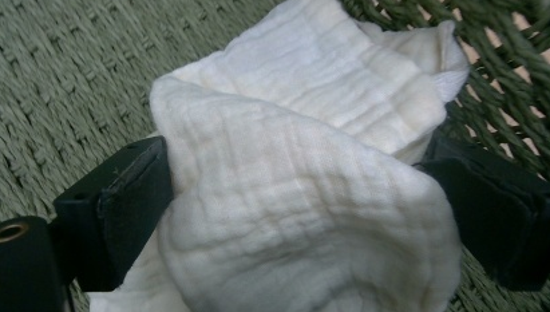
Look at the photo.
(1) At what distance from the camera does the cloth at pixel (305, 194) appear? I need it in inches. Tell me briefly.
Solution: The cloth at pixel (305, 194) lies at roughly 3 inches from the camera.
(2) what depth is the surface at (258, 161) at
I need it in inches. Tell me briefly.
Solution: The range from the camera to the surface at (258, 161) is 3 inches.
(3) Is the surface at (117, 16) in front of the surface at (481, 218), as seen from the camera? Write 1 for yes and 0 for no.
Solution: 0
